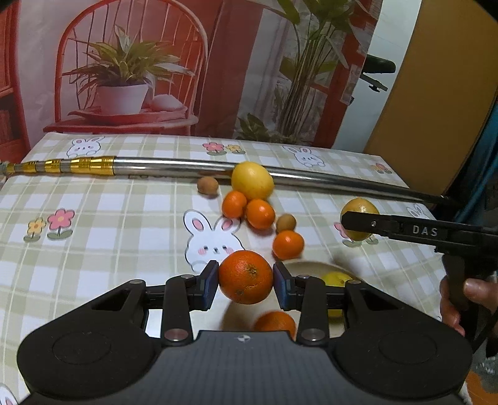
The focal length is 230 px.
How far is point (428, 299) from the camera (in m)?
0.24
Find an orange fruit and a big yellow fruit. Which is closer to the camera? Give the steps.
Orange fruit: at (244, 274), depth ~ 13.1 cm
Big yellow fruit: at (251, 179), depth ~ 28.9 cm
Compare the depths: 13.1 < 28.9
Closer: orange fruit
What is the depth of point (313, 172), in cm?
36.9
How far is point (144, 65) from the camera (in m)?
0.44
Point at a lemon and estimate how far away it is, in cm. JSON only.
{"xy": [358, 204], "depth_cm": 21.5}
